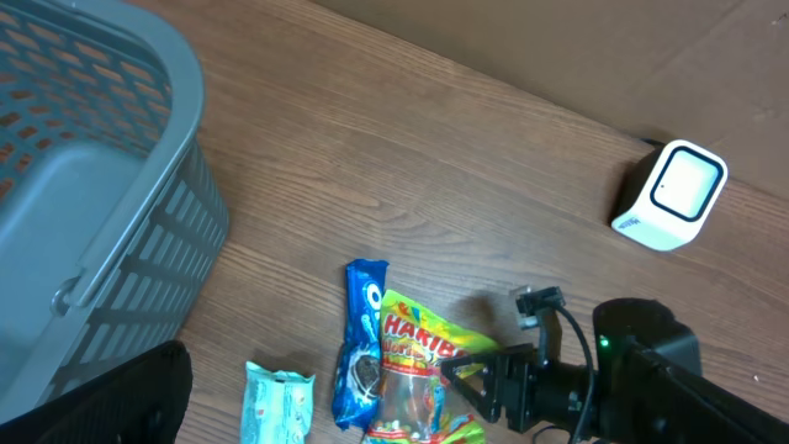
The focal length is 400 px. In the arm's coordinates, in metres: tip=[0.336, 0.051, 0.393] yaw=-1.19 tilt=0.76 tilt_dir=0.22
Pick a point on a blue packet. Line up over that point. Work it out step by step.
Blue packet: pixel (354, 406)
Spot straight below the gripper: (344, 347)
Offset right in the image ≈ 0.013 m
Offset up in the image ≈ -0.060 m
Image right, in the arm's axes = (cos(yaw), sin(yaw)) = (cos(-1.19), sin(-1.19)) = (0.372, -0.928)
Image up, in the arm's axes = (-sin(yaw), cos(yaw)) = (0.928, 0.372)
Move = offset right × image right + offset up × image up = 0.013 × (0.372, -0.928) + (-0.060) × (0.928, 0.372) = (-0.051, -0.034) m
Goal = tip + move = (0.336, 0.051) + (-0.051, -0.034) = (0.285, 0.017) m
Length of the move = √((-0.051)² + (-0.034)²) = 0.061 m
Lined up already (within 0.02 m)? 0.061 ≥ 0.02, so no
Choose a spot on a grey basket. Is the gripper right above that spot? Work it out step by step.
Grey basket: pixel (80, 318)
Spot straight below the gripper: (344, 347)
Offset right in the image ≈ -0.148 m
Offset up in the image ≈ 0.015 m
Image right, in the arm's axes = (cos(yaw), sin(yaw)) = (cos(-1.19), sin(-1.19)) = (0.372, -0.928)
Image up, in the arm's axes = (-sin(yaw), cos(yaw)) = (0.928, 0.372)
Move = offset right × image right + offset up × image up = -0.148 × (0.372, -0.928) + 0.015 × (0.928, 0.372) = (-0.041, 0.143) m
Goal = tip + move = (0.336, 0.051) + (-0.041, 0.143) = (0.295, 0.194) m
Length of the move = √((-0.041)² + 0.143²) = 0.149 m
Lined up (within 0.02 m)? 0.149 ≥ 0.02, so no
